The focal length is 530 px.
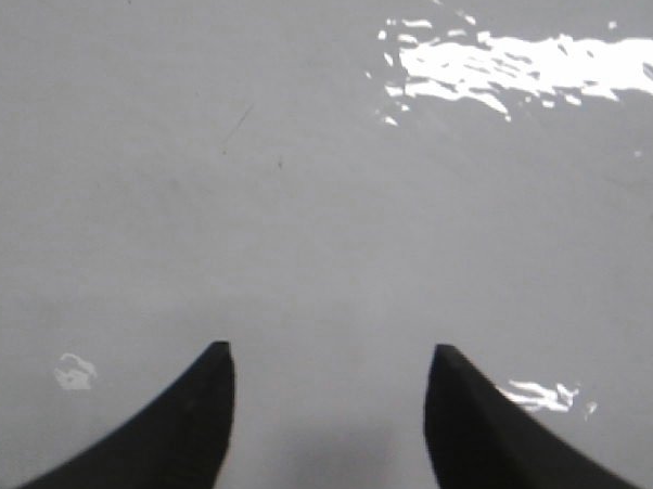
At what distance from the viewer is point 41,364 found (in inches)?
7.16

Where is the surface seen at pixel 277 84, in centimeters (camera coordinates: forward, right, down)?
(18.6, -1.7, -5.6)

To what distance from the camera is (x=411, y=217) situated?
18.0cm

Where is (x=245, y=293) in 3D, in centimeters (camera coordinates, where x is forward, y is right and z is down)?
(18.1, -2.7, 1.6)

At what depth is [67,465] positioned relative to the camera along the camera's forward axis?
7.0 cm

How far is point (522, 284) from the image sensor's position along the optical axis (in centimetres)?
17.7

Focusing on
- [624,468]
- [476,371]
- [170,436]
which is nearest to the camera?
[170,436]

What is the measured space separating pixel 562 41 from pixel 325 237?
0.347 feet

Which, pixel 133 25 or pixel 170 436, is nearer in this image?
pixel 170 436

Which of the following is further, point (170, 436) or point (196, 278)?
point (196, 278)

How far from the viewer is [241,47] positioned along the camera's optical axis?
0.616 feet

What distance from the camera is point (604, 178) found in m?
0.179

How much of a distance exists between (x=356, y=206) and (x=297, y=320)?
0.043m

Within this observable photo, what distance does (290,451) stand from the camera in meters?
0.176

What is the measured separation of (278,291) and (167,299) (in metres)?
0.037

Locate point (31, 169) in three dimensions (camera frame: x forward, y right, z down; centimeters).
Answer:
(18.7, -10.2, -2.6)

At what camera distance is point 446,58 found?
18.4cm

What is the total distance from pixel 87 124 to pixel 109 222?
3.6cm

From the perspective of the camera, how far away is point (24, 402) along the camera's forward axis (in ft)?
0.593

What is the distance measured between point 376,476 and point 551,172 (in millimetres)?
115

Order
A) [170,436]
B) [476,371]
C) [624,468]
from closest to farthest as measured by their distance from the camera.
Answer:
[170,436], [476,371], [624,468]

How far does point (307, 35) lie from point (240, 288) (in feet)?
0.301
